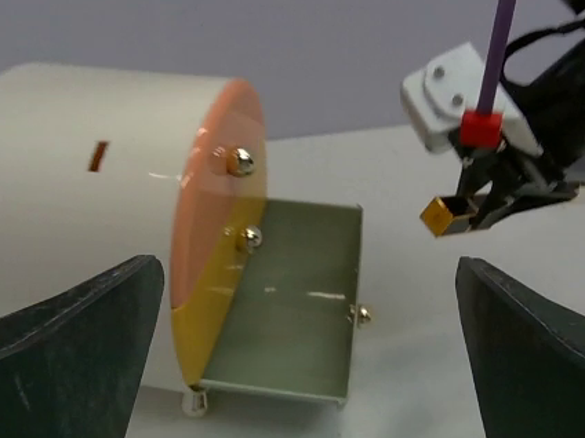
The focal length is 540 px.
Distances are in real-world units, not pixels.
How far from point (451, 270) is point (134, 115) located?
391 millimetres

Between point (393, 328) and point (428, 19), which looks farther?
point (428, 19)

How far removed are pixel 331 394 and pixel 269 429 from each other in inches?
4.13

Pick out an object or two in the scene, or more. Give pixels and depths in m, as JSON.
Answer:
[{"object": "cream cylinder", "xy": [61, 196], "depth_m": 0.326}]

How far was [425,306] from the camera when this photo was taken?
21.85 inches

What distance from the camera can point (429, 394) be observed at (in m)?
0.48

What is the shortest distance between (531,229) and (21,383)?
0.65 metres

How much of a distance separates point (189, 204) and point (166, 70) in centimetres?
42.5

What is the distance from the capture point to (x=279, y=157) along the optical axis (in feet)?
2.46

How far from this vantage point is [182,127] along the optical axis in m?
0.34

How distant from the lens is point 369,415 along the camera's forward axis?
464 mm

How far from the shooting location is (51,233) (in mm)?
327

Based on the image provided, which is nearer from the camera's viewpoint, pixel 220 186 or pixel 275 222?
pixel 220 186

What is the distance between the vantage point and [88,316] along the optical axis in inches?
4.29

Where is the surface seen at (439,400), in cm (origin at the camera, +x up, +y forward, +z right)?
(-16.1, 47.4, 13.0)

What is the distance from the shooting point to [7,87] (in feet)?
1.21

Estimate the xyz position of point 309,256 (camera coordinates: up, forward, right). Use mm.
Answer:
(-34, 494, 16)
